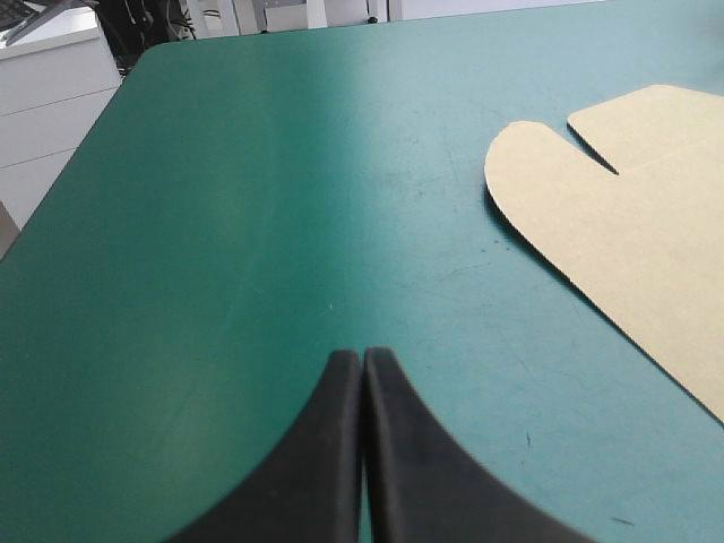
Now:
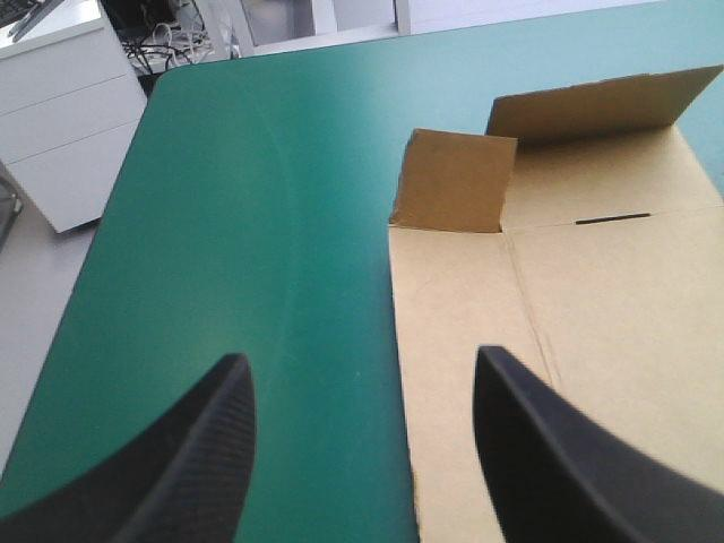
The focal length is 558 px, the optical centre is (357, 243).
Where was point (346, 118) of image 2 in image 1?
[334, 85]
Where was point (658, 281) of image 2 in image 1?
[659, 225]
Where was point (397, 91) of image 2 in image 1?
[388, 65]
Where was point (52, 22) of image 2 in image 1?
[47, 29]
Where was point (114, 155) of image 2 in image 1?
hidden
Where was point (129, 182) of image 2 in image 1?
[101, 134]
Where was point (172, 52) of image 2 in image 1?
hidden
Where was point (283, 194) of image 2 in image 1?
[263, 146]
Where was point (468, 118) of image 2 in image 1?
[460, 87]
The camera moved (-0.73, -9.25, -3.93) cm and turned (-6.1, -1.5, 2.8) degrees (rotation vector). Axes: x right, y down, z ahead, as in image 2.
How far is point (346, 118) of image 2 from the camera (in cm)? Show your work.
In image 1: (334, 85)
Lens distortion: small
Corrected for the turn = (334, 85) rotated by (6.1, 1.5, -2.8) degrees = (339, 20)
Disparity in y = 20 - 118 = -98 px
Pixels from centre = 20 - 243 = -223 px
Depth = (focal length · move down - pixels from centre · move ahead) / disparity = (558 · (-9.25) - (-223) · (-3.93)) / (-98) = (-5161.5 - 876.39) / (-98) = -6037.89 / (-98) = 61.6 cm
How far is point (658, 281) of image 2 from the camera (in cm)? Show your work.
In image 1: (659, 225)
Lens distortion: small
Corrected for the turn = (659, 225) rotated by (6.1, 1.5, -2.8) degrees = (679, 149)
Disparity in y = 149 - 281 = -132 px
Pixels from centre = 149 - 243 = -94 px
Depth = (focal length · move down - pixels from centre · move ahead) / disparity = (558 · (-9.25) - (-94) · (-3.93)) / (-132) = (-5161.5 - 369.42) / (-132) = -5530.92 / (-132) = 41.9 cm
